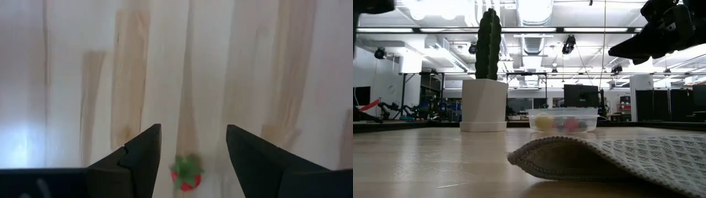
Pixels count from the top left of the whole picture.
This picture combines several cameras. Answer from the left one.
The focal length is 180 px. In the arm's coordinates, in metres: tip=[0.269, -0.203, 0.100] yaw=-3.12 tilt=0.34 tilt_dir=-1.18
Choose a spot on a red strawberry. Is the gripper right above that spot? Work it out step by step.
Red strawberry: at (187, 174)
Spot straight below the gripper: (198, 114)
Error right in the image ≈ -0.013 m
Error up in the image ≈ -0.073 m
Image right, in the arm's axes = (cos(yaw), sin(yaw)) = (cos(-3.12), sin(-3.12)) = (-1.000, -0.022)
Image up, in the arm's axes = (-sin(yaw), cos(yaw)) = (0.022, -1.000)
Move = error right * image right + error up * image up = -0.013 * (-1.000, -0.022) + (-0.073) * (0.022, -1.000) = (0.011, 0.073) m
Target = tip + move = (0.269, -0.203) + (0.011, 0.073) = (0.280, -0.130) m
Distance to move = sqrt(0.011^2 + 0.073^2) = 0.074 m
Lined up (within 0.02 m)? 0.074 >= 0.02, so no
